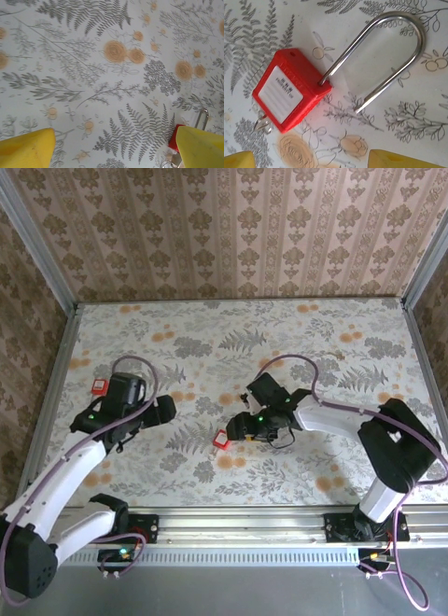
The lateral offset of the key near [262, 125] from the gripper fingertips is 4.4 cm to the left.
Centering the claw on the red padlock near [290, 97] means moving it 1.3 cm to the left and 1.6 cm up.
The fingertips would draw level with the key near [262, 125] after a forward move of 7.6 cm.
